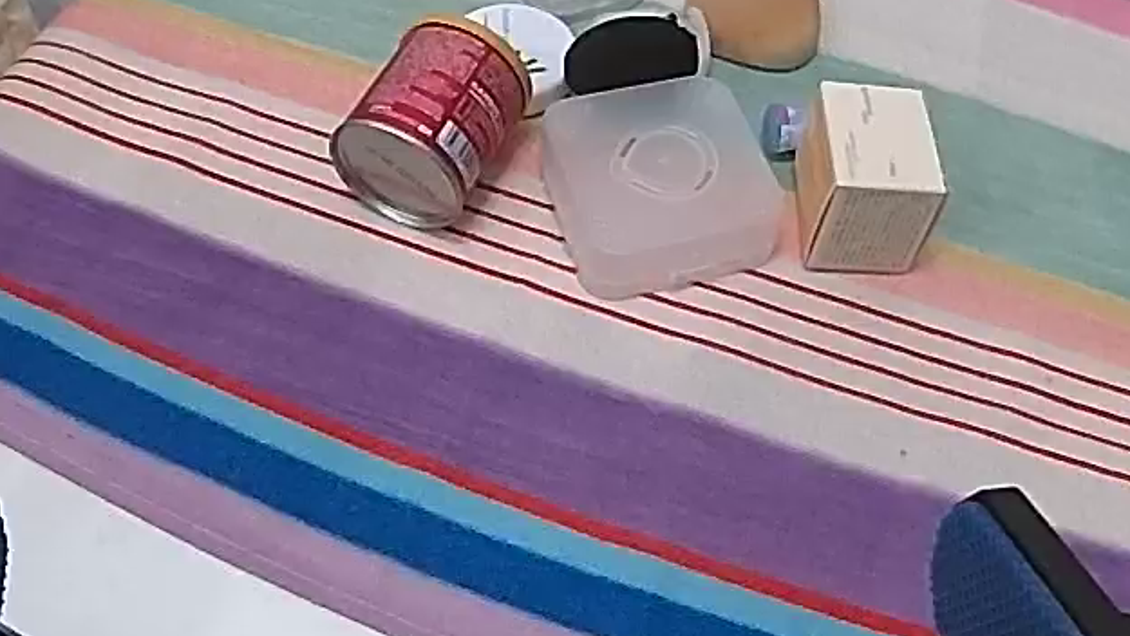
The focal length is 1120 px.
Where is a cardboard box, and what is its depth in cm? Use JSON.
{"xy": [872, 183], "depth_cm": 37.3}
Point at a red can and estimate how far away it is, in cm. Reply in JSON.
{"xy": [451, 94], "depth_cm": 40.4}
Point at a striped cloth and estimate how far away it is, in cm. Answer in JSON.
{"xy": [660, 510], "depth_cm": 35.2}
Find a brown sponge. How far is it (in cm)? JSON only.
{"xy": [762, 4], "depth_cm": 48.4}
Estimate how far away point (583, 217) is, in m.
0.404
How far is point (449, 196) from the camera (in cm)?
40.4
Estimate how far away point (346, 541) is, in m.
0.349
